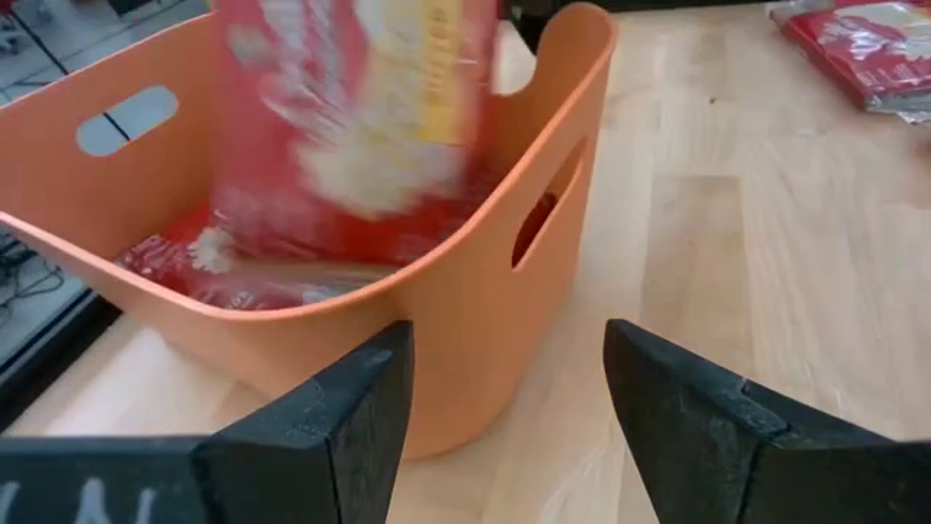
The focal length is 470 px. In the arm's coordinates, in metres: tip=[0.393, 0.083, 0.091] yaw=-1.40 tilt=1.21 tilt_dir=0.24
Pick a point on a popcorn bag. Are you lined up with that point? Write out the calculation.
Popcorn bag: pixel (357, 124)
Going straight down, the gripper lands at: (541, 514)
Offset right in the picture ≈ -0.056 m
Offset up in the picture ≈ 0.117 m
Picture right, in the arm's axes = (cos(yaw), sin(yaw)) = (cos(-1.40), sin(-1.40)) = (0.170, -0.985)
Picture up, in the arm's axes = (-sin(yaw), cos(yaw)) = (0.985, 0.170)
Move = offset right × picture right + offset up × picture up = -0.056 × (0.170, -0.985) + 0.117 × (0.985, 0.170) = (0.106, 0.075) m
New position = tip + move = (0.393, 0.083) + (0.106, 0.075) = (0.499, 0.158) m
Length of the move = √(0.106² + 0.075²) = 0.130 m
Lined up (within 0.02 m)? 0.130 ≥ 0.02, so no
